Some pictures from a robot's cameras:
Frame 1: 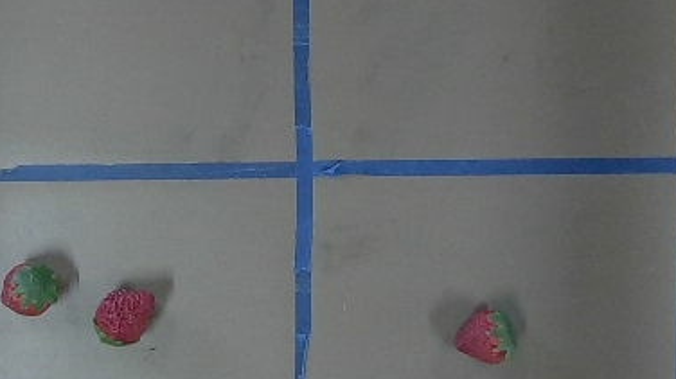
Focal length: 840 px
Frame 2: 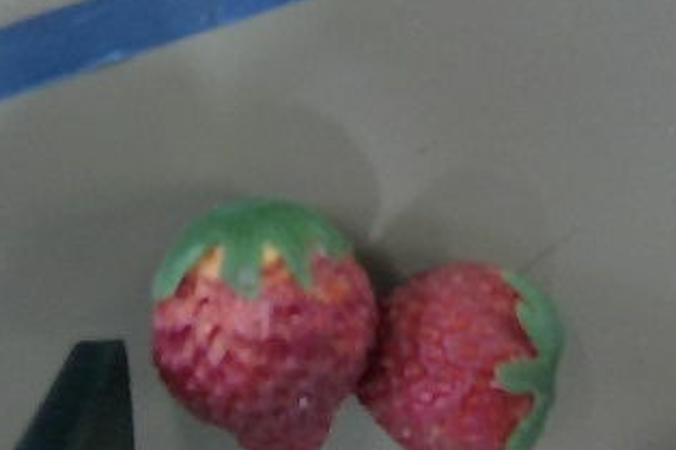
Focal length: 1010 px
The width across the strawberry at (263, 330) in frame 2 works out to 3.2 cm.
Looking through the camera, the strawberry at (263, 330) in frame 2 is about 13.4 cm away.
